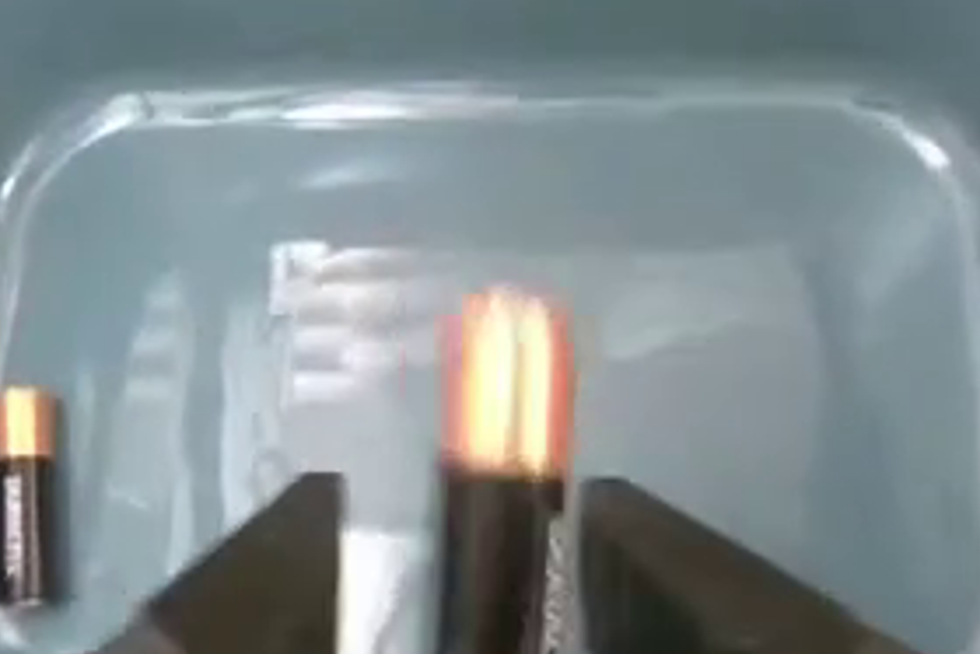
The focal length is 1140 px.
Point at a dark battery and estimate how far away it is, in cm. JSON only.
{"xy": [19, 491], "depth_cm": 25.5}
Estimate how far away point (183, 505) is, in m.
0.26
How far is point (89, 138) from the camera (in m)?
0.29
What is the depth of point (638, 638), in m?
0.09
